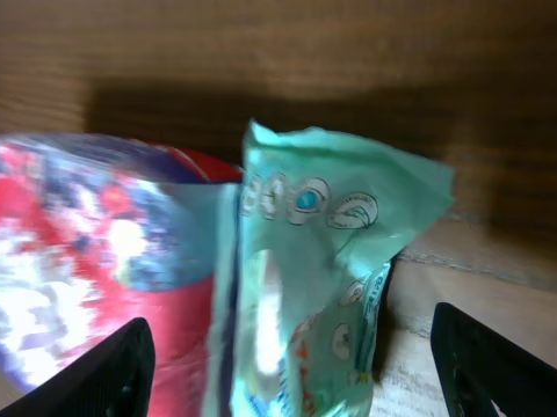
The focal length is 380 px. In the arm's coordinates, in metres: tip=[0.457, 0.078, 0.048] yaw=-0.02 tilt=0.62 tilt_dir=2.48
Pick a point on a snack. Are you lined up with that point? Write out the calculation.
Snack: at (344, 196)
Where the gripper would land if lowered vertically: (295, 334)
Offset right in the image ≈ 0.009 m
Offset up in the image ≈ 0.037 m
Image right, in the arm's axes = (cos(yaw), sin(yaw)) = (cos(-0.02), sin(-0.02)) = (1.000, -0.020)
Image up, in the arm's axes = (-sin(yaw), cos(yaw)) = (0.020, 1.000)
Move = offset right · image right + offset up · image up = 0.009 · (1.000, -0.020) + 0.037 · (0.020, 1.000) = (0.010, 0.037) m
Goal = tip + move = (0.457, 0.078) + (0.010, 0.037) = (0.467, 0.115) m
Distance to move = √(0.010² + 0.037²) = 0.038 m
Lined up (within 0.02 m)? 0.038 ≥ 0.02, so no
